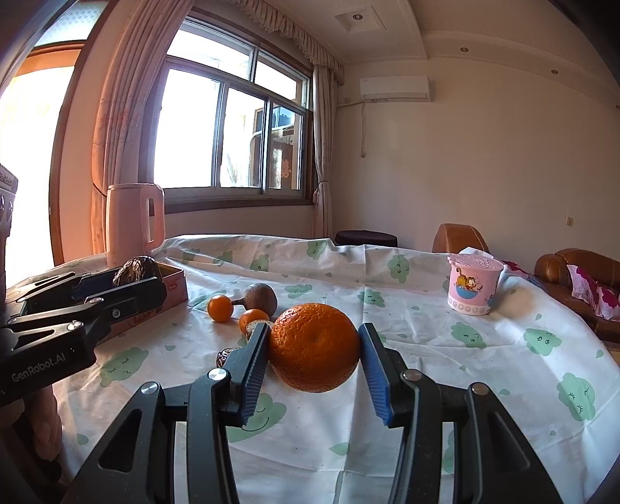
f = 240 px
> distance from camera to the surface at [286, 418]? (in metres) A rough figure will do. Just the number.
0.15
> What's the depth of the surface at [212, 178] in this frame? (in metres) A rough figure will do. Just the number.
1.49
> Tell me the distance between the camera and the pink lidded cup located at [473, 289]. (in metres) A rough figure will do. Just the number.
0.31
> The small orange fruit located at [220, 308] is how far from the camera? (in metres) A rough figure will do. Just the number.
0.28
